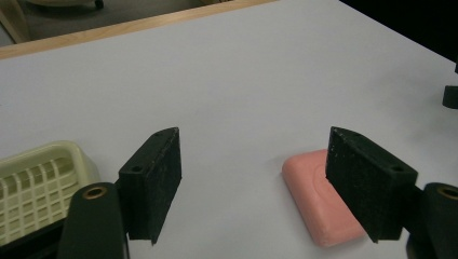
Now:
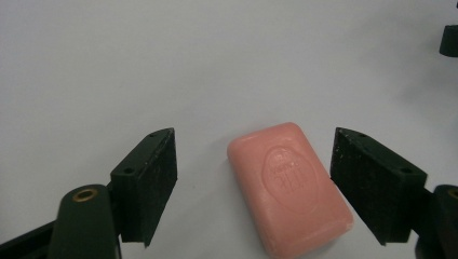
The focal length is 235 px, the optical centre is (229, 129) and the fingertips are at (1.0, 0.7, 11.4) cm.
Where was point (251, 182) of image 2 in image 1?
[305, 187]
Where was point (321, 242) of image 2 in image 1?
[358, 234]
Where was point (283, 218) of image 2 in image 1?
[330, 213]
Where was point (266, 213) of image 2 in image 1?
[317, 209]
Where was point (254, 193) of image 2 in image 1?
[307, 195]
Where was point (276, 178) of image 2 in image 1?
[324, 185]
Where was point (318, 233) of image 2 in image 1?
[356, 226]
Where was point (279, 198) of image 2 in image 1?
[326, 199]
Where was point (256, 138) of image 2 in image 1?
[308, 157]
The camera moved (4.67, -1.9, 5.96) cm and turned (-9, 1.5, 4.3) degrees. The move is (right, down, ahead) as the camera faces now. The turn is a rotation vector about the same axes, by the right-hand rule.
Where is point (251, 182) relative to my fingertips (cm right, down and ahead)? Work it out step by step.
Match in image 1: (305, 187)
Lens distortion: small
Corrected for the turn = (305, 187) rotated by (9, -1.5, -4.3) degrees = (299, 143)
Parallax in x = 299 - 251 = 48 px
Pixels from centre = 299 - 229 = 70 px
Depth = (focal length · move right - pixels from centre · move ahead) / parallax = (235 · 4.67 - 70 · 5.96) / 48 = (1097.45 - 417.2) / 48 = 680.25 / 48 = 14.2 cm
Right of the camera = (x - centre x) · depth / focal length = (251 - 229) · 14.2 / 235 = 1.3 cm
Down from the camera = (y - centre y) · depth / focal length = (182 - 129) · 14.2 / 235 = 3.2 cm
From the fingertips = (right, down, depth) - fingertips = (1.3, 3.2, 14.2) - (1.0, 0.7, 11.4) = (0.3, 2.5, 2.8) cm
Between the fingers? no
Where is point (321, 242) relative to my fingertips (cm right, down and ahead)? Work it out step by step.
Match in image 1: (358, 234)
Lens distortion: small
Corrected for the turn = (358, 234) rotated by (9, -1.5, -4.3) degrees = (349, 182)
Parallax in y = 182 - 242 = -60 px
Pixels from centre = 182 - 129 = 53 px
Depth = (focal length · move down - pixels from centre · move ahead) / parallax = (235 · (-1.9) - 53 · 5.96) / (-60) = (-446.5 - 315.88) / (-60) = -762.38 / (-60) = 12.7 cm
Right of the camera = (x - centre x) · depth / focal length = (321 - 229) · 12.7 / 235 = 5.0 cm
Down from the camera = (y - centre y) · depth / focal length = (242 - 129) · 12.7 / 235 = 6.1 cm
From the fingertips = (right, down, depth) - fingertips = (5.0, 6.1, 12.7) - (1.0, 0.7, 11.4) = (4.0, 5.4, 1.3) cm
Between the fingers? no
